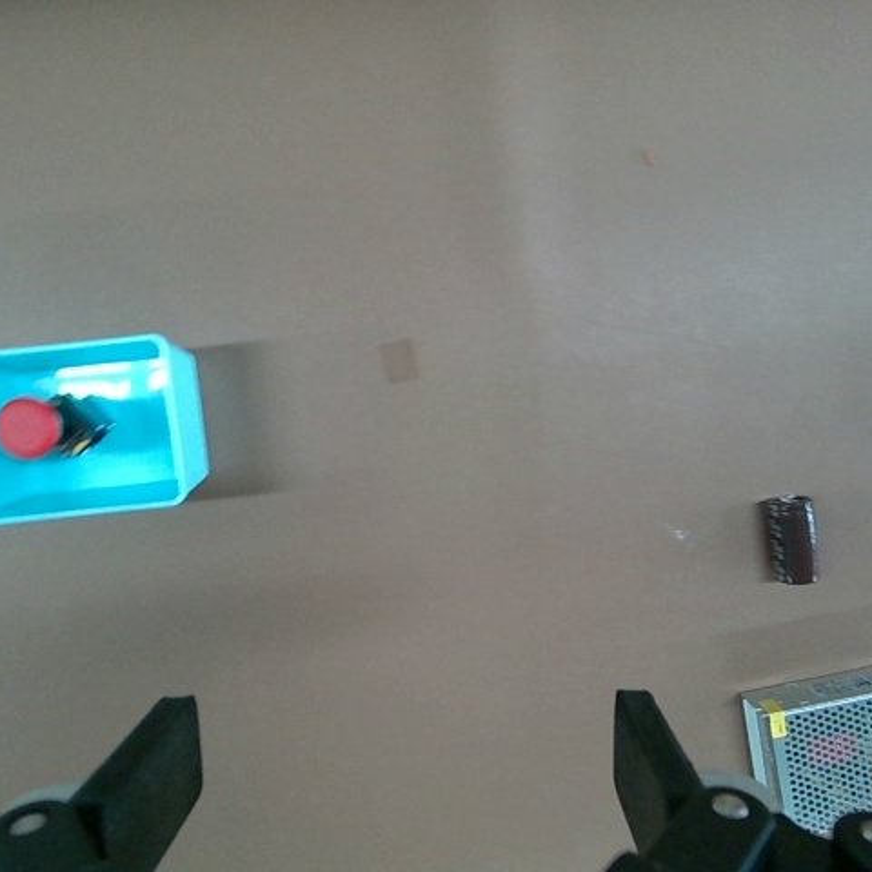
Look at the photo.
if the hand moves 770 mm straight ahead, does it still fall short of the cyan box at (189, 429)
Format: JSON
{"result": false}
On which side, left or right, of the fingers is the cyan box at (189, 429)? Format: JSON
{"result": "left"}
